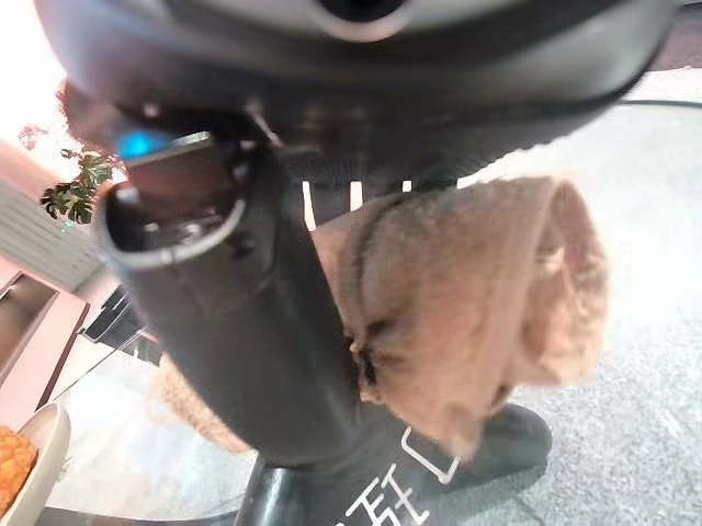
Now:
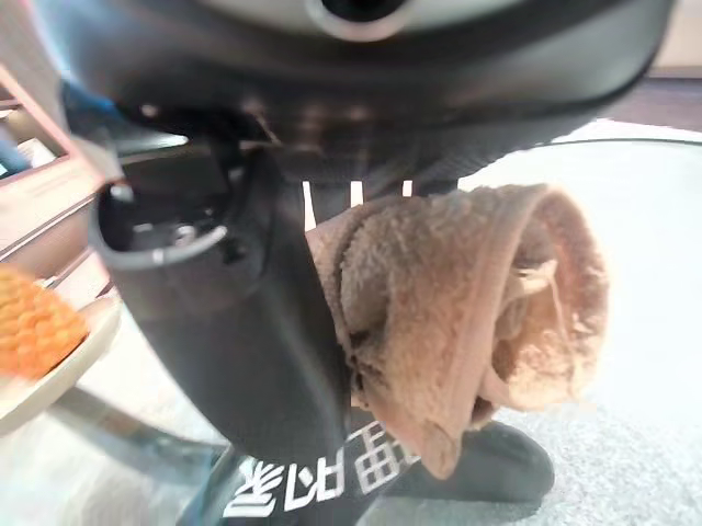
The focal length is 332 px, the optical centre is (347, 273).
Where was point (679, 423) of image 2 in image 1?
[640, 346]
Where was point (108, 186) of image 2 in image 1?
on the gripper
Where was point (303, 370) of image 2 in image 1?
moved
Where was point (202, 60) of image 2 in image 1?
on the gripper
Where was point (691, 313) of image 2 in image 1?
[619, 244]
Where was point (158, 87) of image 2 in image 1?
on the gripper
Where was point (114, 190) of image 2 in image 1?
on the gripper
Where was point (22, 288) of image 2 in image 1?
out of view
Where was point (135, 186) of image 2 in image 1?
on the gripper
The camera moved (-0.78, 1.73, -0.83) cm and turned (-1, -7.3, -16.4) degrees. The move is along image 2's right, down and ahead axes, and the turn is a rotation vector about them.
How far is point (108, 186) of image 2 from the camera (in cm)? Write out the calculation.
In image 1: it moves with the camera, so can't triangulate
Estimated depth: about 5.5 cm
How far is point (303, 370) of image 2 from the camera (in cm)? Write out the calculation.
In image 1: it moved, so can't triangulate
Estimated depth: about 6.7 cm
